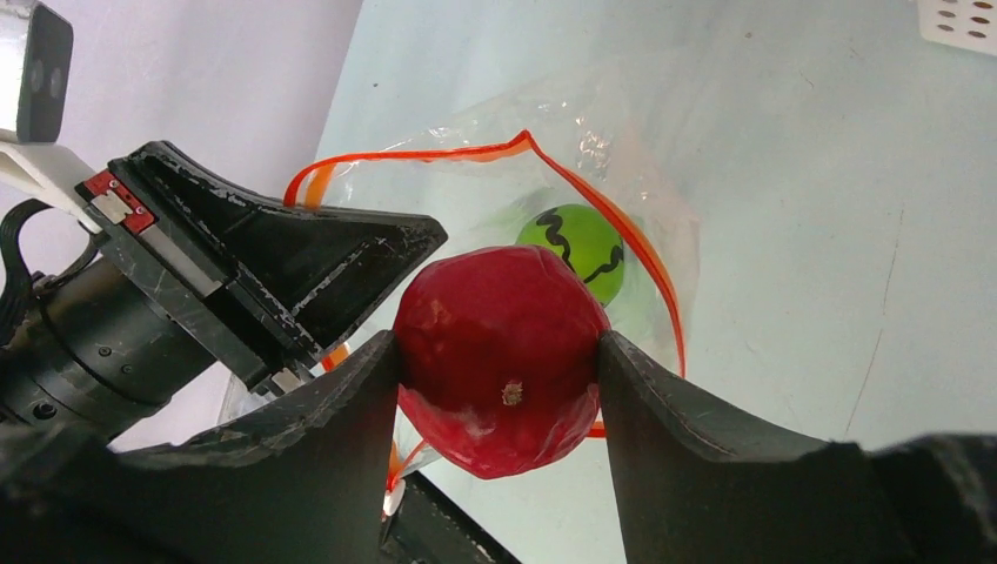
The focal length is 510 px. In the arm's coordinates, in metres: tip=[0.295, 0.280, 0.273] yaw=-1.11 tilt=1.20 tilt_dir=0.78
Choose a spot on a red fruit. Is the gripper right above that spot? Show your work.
Red fruit: pixel (500, 322)
Where the gripper would land: (500, 342)
Gap right in the image ≈ 0.013 m
Gap up in the image ≈ 0.003 m
Image right, in the arm's axes = (cos(yaw), sin(yaw)) = (cos(-1.11), sin(-1.11)) = (0.445, -0.896)
Image up, in the arm's axes = (-sin(yaw), cos(yaw)) = (0.896, 0.445)
Move = gap right · image right + gap up · image up = 0.013 · (0.445, -0.896) + 0.003 · (0.896, 0.445) = (0.008, -0.010) m
Goal = tip + move = (0.295, 0.280) + (0.008, -0.010) = (0.303, 0.270) m
Distance to move = √(0.008² + (-0.010)²) = 0.013 m
Lined up (within 0.02 m)? 0.013 < 0.02, so yes
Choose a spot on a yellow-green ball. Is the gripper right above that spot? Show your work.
Yellow-green ball: pixel (569, 229)
Where the gripper would land: (500, 342)
Gap right in the image ≈ -0.073 m, after correcting for the viewing angle (in raw pixels, the point is right of the landing spot)
Gap up in the image ≈ 0.090 m
Image right, in the arm's axes = (cos(yaw), sin(yaw)) = (cos(-1.11), sin(-1.11)) = (0.445, -0.896)
Image up, in the arm's axes = (-sin(yaw), cos(yaw)) = (0.896, 0.445)
Move = gap right · image right + gap up · image up = -0.073 · (0.445, -0.896) + 0.090 · (0.896, 0.445) = (0.048, 0.105) m
Goal = tip + move = (0.295, 0.280) + (0.048, 0.105) = (0.343, 0.385) m
Distance to move = √(0.048² + 0.105²) = 0.115 m
Lined up (within 0.02 m)? 0.115 ≥ 0.02, so no
